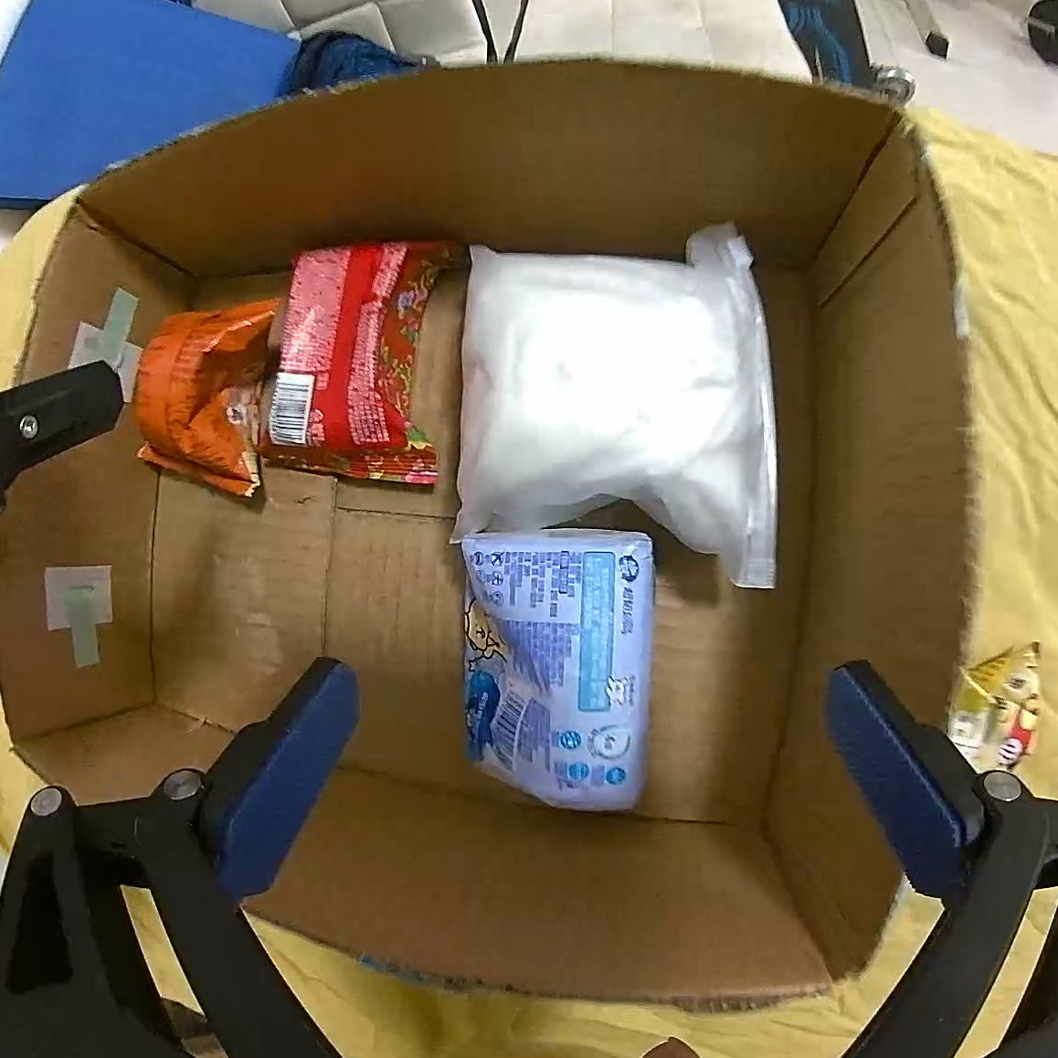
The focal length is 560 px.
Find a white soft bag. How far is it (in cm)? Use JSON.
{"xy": [603, 393], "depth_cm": 15.6}
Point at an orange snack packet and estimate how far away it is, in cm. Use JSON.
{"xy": [197, 393], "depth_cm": 18.1}
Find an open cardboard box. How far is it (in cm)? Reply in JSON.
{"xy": [878, 393], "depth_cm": 15.1}
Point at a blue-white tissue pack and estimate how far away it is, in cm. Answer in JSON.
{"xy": [561, 660], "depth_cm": 17.0}
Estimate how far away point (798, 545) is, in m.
0.203
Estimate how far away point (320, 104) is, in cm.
12.8
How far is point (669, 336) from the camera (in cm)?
15.9
